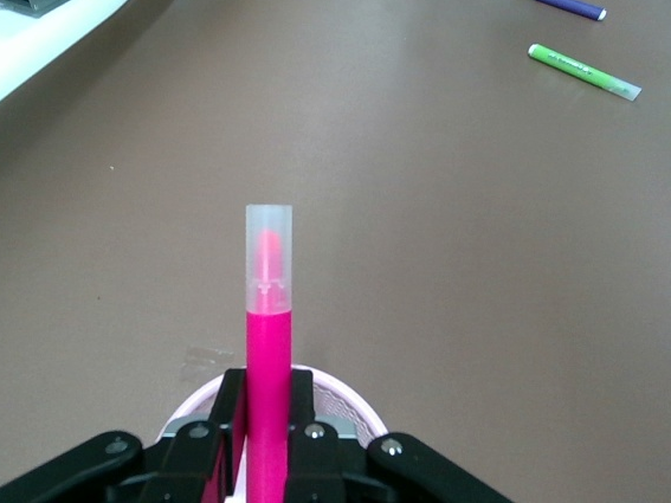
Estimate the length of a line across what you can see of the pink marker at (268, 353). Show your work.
Actual span ≈ 1.4 cm
Edge pixels: (246, 353), (290, 353)
Span in the image = 290 - 246 = 44 px
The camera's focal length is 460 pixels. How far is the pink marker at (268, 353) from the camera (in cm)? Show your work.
Depth = focal length × actual span / span in the image = 460 × 1.4 / 44 = 14.6 cm
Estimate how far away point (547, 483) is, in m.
0.250
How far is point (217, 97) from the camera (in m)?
0.459
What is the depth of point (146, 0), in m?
0.582
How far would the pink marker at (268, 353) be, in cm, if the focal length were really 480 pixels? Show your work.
Depth = focal length × actual span / span in the image = 480 × 1.4 / 44 = 15.3 cm
